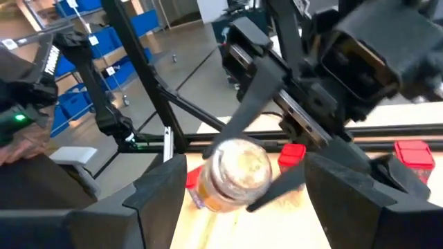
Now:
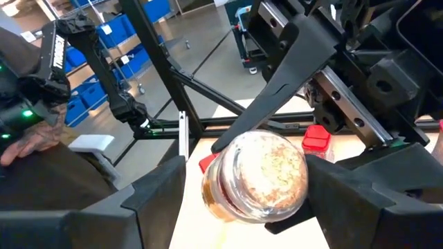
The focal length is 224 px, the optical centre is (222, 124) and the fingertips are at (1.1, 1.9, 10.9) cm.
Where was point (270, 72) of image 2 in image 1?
[241, 96]
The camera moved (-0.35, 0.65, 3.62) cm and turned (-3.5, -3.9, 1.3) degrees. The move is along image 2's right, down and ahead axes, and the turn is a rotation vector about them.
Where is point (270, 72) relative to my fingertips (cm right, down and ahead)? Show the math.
In image 1: (241, 96)
Lens distortion: small, but there's too little parallax to triangulate reliably
Estimated depth: about 15.9 cm
Right of the camera = (x - centre x) * depth / focal length = (270 - 222) * 15.9 / 224 = 3.4 cm
Down from the camera = (y - centre y) * depth / focal length = (72 - 124) * 15.9 / 224 = -3.7 cm
From the fingertips = (right, down, depth) - fingertips = (3.4, -3.7, 15.9) - (1.1, 1.9, 10.9) = (2.3, -5.6, 5.0) cm
Between the fingers? no
